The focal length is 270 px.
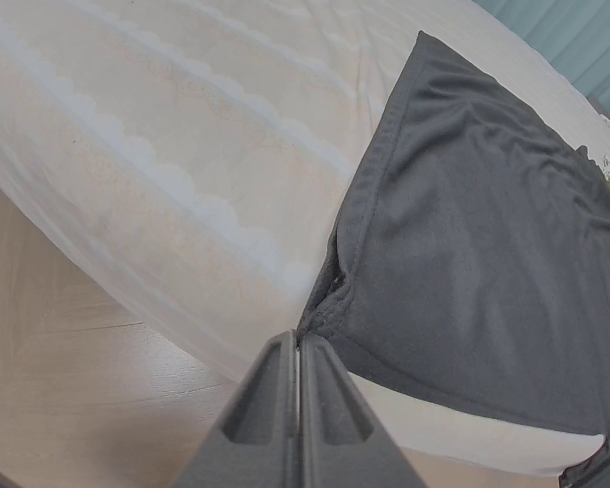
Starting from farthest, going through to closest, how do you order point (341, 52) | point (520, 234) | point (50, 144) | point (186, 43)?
1. point (341, 52)
2. point (520, 234)
3. point (186, 43)
4. point (50, 144)

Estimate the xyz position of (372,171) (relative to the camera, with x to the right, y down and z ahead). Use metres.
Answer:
(0.043, -0.044, 0.161)

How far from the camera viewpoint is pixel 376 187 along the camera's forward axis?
15.5cm

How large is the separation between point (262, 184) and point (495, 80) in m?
0.347

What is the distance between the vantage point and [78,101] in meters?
0.123

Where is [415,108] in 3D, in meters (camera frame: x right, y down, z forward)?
(0.096, -0.113, 0.203)

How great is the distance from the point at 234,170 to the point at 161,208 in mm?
44

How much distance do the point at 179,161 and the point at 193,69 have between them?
0.082 meters

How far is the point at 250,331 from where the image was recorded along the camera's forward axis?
0.131 m

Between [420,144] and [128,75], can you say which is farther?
[420,144]

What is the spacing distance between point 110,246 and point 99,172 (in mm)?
43

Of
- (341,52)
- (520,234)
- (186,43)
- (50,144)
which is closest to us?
(50,144)

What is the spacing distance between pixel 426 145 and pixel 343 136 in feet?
0.229

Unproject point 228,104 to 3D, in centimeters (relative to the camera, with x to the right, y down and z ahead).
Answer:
(-5.0, -8.9, 15.5)

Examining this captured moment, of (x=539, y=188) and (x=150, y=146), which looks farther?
(x=539, y=188)

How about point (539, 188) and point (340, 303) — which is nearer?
point (340, 303)

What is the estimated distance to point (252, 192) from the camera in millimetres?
140

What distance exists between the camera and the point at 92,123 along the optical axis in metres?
0.124

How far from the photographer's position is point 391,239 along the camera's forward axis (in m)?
0.148

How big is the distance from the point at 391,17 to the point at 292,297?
1.373 feet

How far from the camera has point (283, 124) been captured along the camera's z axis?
162 millimetres

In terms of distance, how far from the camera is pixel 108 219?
0.129 metres

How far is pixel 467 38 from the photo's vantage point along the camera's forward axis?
39.7 cm
